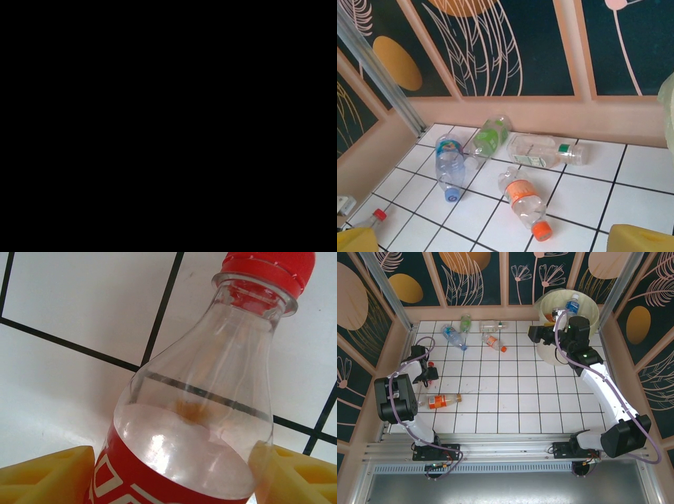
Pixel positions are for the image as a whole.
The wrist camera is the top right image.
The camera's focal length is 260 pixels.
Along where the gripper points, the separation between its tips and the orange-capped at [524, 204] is two hundred ninety-nine millimetres.
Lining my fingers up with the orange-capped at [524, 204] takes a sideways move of sixty-six millimetres to the right.
